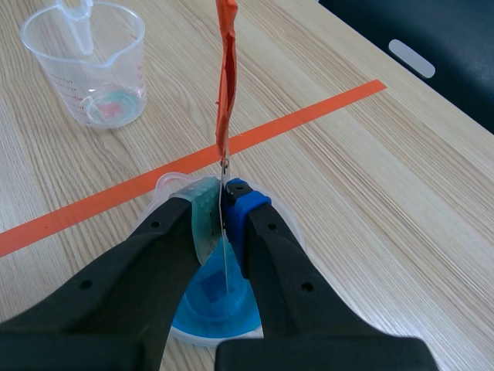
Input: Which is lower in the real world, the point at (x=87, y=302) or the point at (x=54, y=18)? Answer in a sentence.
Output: The point at (x=54, y=18) is lower.
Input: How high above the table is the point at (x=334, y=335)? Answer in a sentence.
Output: It's 18.1 centimetres up.
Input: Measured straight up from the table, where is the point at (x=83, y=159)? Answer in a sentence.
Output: Its height is 0.0 centimetres.
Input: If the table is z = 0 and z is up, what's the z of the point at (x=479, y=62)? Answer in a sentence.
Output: It's 0.0 centimetres up.
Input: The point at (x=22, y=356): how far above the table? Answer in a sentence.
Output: It's 18.2 centimetres up.
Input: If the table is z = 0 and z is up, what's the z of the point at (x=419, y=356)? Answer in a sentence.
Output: Its height is 19.1 centimetres.
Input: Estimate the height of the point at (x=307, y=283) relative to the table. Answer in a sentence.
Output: Its height is 17.2 centimetres.
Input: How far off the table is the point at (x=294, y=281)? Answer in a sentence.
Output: It's 17.2 centimetres up.
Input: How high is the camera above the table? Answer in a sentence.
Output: It's 23.9 centimetres up.
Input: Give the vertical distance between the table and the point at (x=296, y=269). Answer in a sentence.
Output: Its height is 17.0 centimetres.
